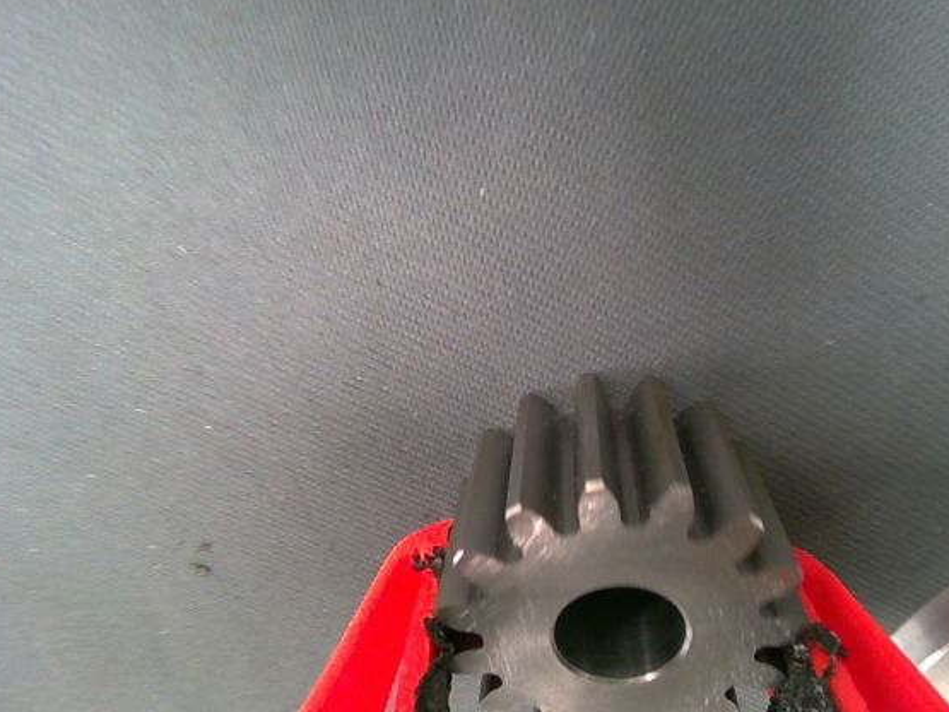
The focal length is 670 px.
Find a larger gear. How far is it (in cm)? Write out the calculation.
Position in the image: (621, 575)
Opposite edges: (448, 559), (796, 569)
Size in the image = √((796 − 448)² + (569 − 559)²) = 348 px
Actual size ≈ 3.6 cm
Distance = focal length × actual size / size in the image = 670 × 3.6 / 348 = 6.9 cm
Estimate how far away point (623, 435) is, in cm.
8.2
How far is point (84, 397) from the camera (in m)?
0.092
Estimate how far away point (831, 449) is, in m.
0.094
